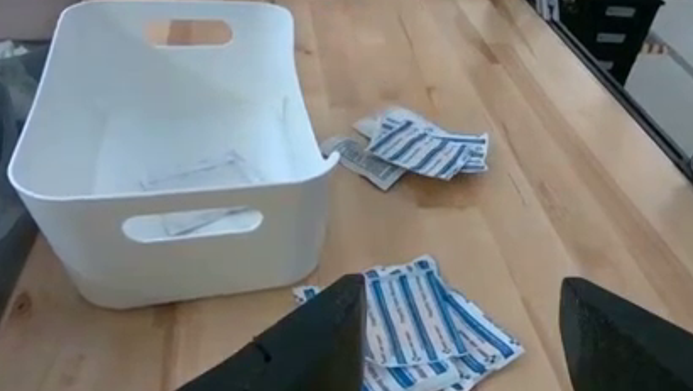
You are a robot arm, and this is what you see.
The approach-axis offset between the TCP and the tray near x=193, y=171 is 24 centimetres.
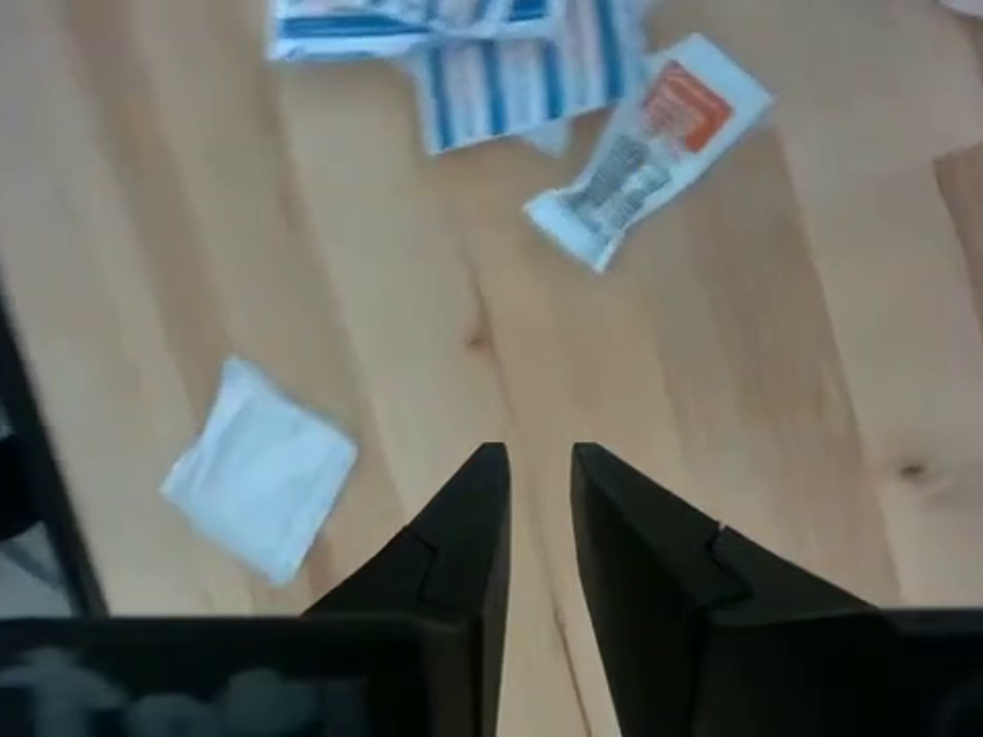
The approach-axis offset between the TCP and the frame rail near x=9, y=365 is 15 centimetres.
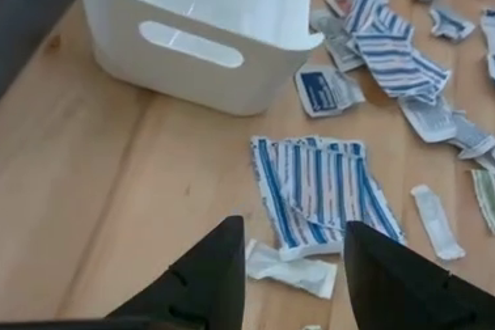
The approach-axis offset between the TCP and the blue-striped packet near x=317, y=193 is 16 centimetres.
